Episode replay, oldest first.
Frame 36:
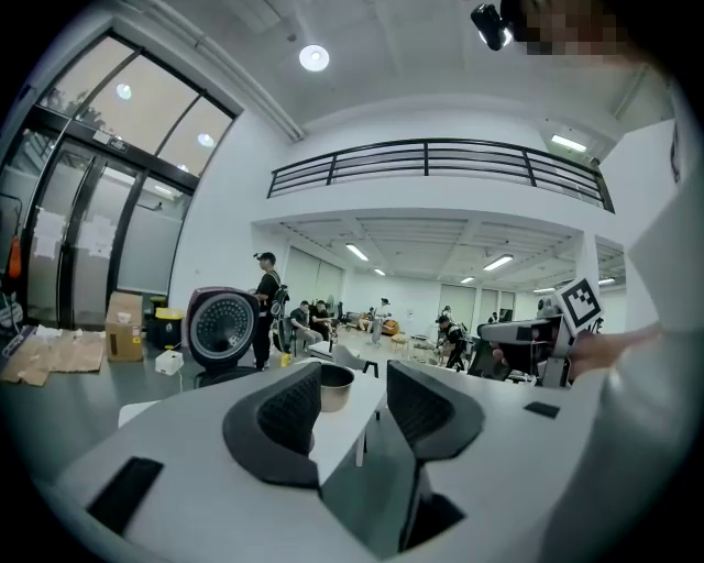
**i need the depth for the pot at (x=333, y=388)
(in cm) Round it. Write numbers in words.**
fifty-nine centimetres

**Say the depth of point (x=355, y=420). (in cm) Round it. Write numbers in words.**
fifty-seven centimetres

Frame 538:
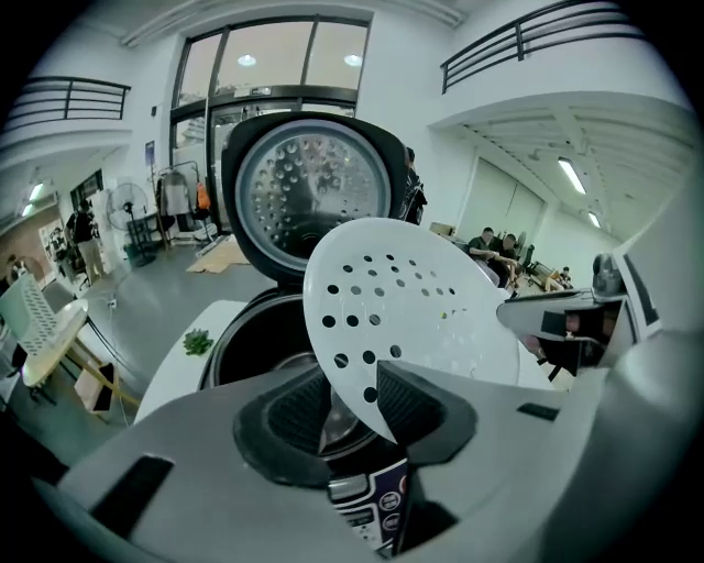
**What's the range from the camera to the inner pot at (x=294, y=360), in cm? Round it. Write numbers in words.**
thirty-one centimetres

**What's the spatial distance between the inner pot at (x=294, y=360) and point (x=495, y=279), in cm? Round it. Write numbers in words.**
three hundred eighteen centimetres

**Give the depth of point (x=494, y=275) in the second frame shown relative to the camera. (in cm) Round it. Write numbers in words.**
two hundred twenty-eight centimetres

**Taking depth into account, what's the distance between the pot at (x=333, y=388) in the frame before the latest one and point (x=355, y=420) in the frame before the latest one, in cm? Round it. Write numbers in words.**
seventeen centimetres

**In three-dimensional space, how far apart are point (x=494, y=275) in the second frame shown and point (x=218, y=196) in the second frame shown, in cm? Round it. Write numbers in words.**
five hundred eight centimetres

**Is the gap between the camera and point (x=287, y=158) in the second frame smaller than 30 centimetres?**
yes

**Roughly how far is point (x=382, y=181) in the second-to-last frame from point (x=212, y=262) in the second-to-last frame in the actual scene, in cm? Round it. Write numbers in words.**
three hundred one centimetres

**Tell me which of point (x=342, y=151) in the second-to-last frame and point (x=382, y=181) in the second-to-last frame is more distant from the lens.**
point (x=342, y=151) in the second-to-last frame

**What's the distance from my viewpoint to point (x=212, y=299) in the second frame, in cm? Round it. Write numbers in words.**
one hundred forty-nine centimetres

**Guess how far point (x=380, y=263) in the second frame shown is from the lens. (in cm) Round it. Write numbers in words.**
sixteen centimetres

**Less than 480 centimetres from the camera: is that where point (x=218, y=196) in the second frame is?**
yes

